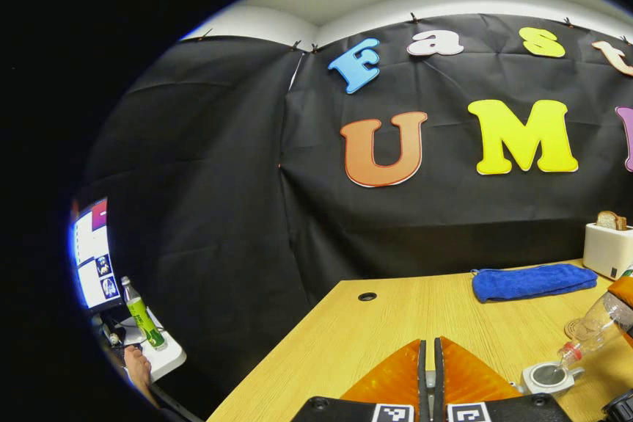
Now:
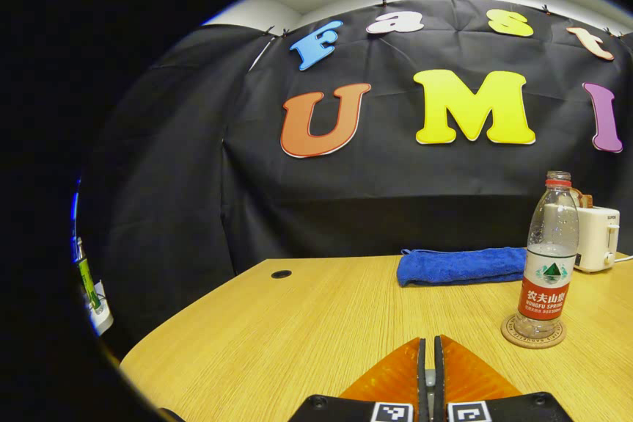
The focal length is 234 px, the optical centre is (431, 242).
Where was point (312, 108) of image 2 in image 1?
[372, 137]
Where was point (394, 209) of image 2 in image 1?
[463, 234]
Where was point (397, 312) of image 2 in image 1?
[487, 325]
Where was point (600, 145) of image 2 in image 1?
[631, 167]
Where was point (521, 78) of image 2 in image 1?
[563, 107]
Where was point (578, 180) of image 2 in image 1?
[613, 200]
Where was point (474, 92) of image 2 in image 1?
[524, 122]
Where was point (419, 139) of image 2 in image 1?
[479, 170]
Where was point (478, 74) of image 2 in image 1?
[525, 103]
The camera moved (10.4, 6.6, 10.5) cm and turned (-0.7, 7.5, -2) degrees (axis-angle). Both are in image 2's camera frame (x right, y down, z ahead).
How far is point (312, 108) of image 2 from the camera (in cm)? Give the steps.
In image 1: (372, 137)
Lens distortion: too large to triangulate
Depth by eye ~ 56.5 cm
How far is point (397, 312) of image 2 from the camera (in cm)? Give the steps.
In image 1: (487, 325)
Lens distortion: too large to triangulate
Depth by eye ~ 34.8 cm
